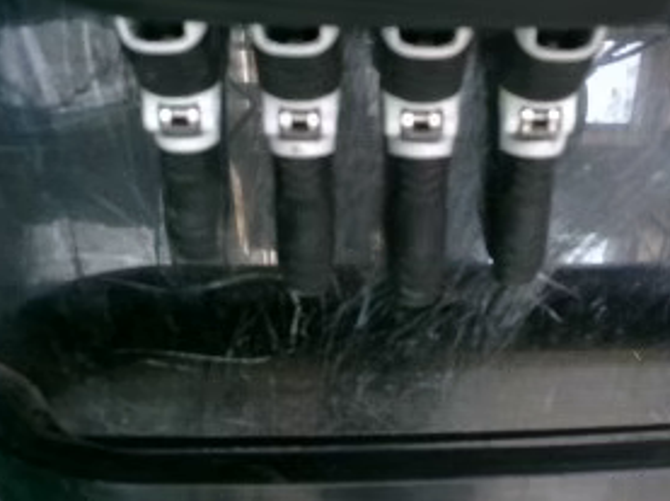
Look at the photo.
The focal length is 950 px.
[INFO] larger camera distance the spot at <291, 323> or the spot at <625, 136>: The spot at <291, 323>.
[INFO] Euclidean the spot at <54, 248>–the spot at <659, 410>: 12.2 cm.
[INFO] distance camera to the spot at <54, 248>: 16.1 cm.
[INFO] the spot at <659, 410> distance to camera: 18.5 cm.
[INFO] the spot at <182, 347> z distance from camera: 17.2 cm.
[INFO] camera-to-spot at <66, 294> distance: 16.6 cm.
[INFO] depth reading for the spot at <90, 432>: 18.2 cm.
